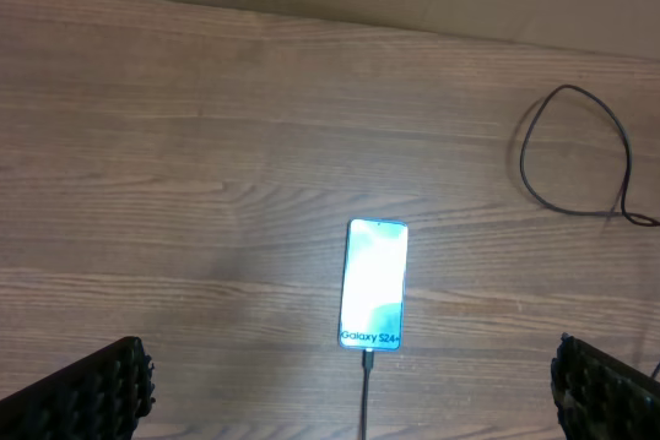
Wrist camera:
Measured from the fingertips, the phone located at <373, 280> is 40 centimeters away.
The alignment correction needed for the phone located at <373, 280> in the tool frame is 4 centimeters right and 21 centimeters down.
